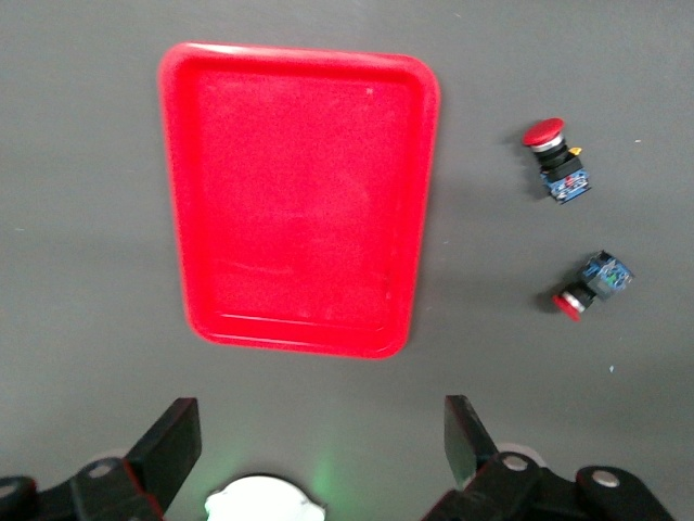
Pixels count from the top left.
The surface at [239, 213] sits forty-eight centimetres from the camera.
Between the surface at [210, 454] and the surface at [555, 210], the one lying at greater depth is the surface at [210, 454].
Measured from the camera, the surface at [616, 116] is forty-one centimetres away.
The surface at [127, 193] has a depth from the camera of forty-eight centimetres.
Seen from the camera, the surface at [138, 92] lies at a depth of forty-three centimetres.
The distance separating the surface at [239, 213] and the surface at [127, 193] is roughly thirteen centimetres.
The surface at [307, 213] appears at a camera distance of forty-seven centimetres.
